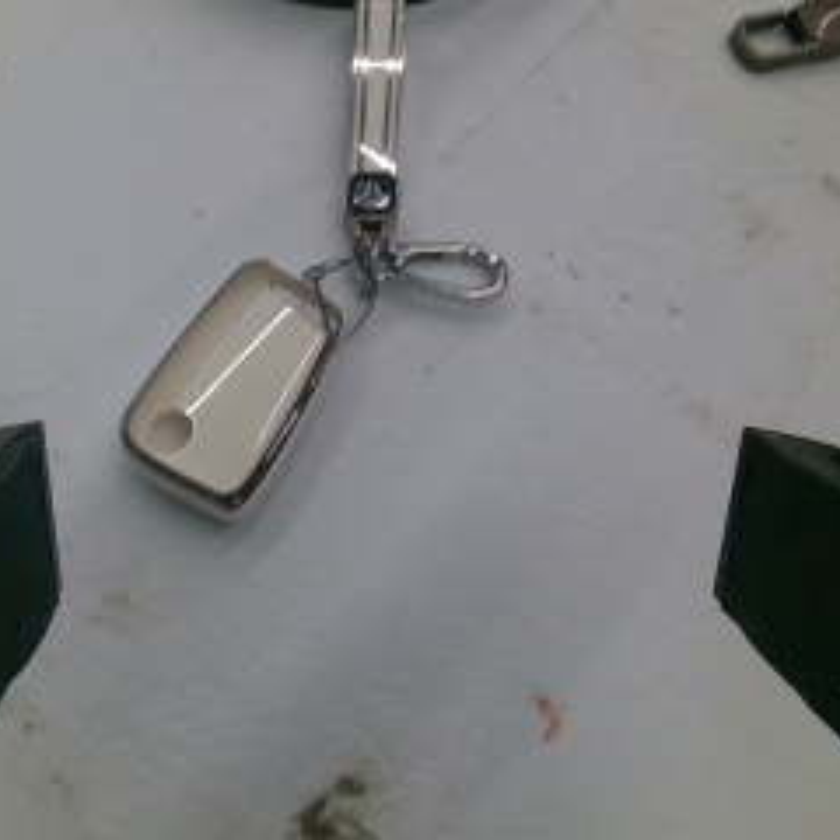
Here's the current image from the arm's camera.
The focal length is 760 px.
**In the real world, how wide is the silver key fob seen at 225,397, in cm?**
3.8 cm

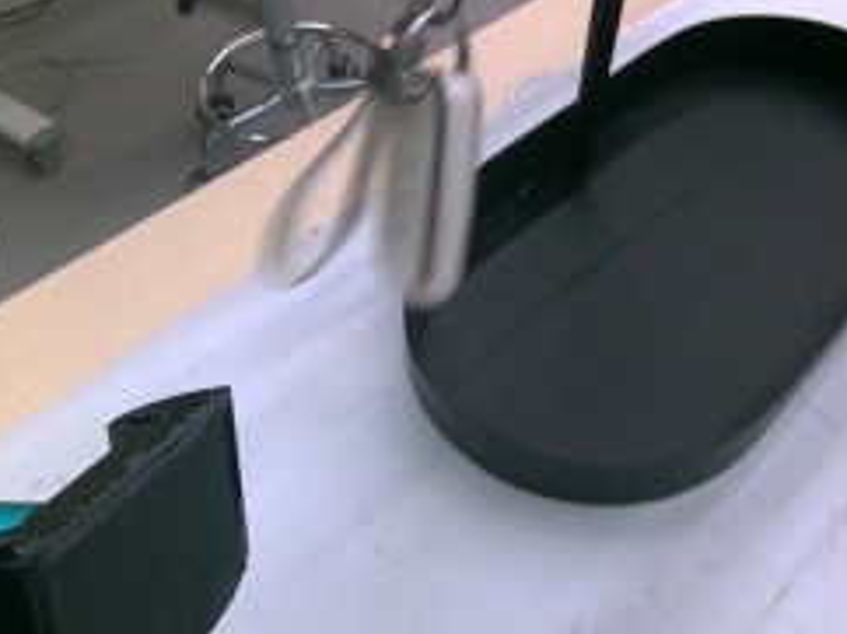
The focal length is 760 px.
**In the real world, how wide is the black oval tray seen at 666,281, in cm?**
15.4 cm

